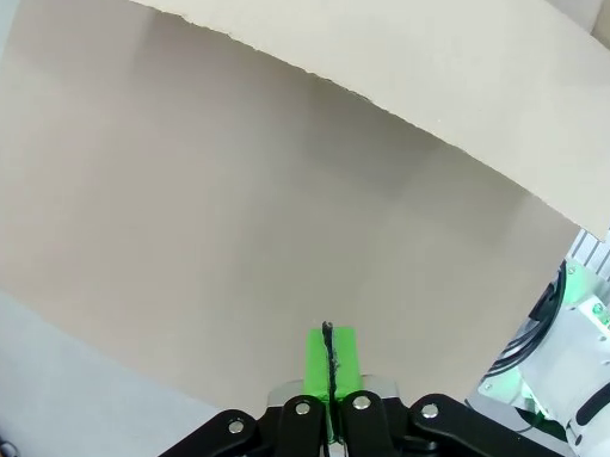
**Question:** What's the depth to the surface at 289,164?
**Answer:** ~361mm

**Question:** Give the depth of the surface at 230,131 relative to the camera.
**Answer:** ~355mm

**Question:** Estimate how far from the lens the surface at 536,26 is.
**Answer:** ~211mm

